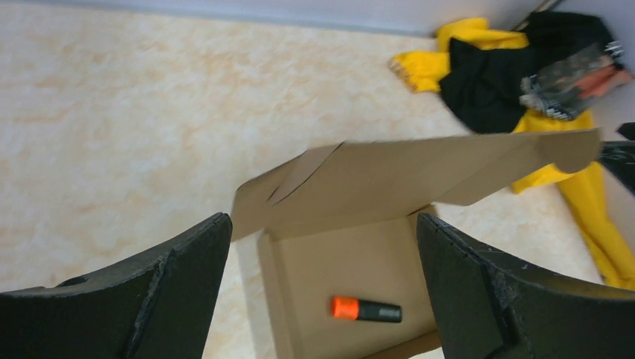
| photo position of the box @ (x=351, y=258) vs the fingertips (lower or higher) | Lower. |
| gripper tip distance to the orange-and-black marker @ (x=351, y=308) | 323 millimetres. |
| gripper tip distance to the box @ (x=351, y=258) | 345 millimetres. |
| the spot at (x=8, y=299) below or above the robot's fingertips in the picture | Below. |
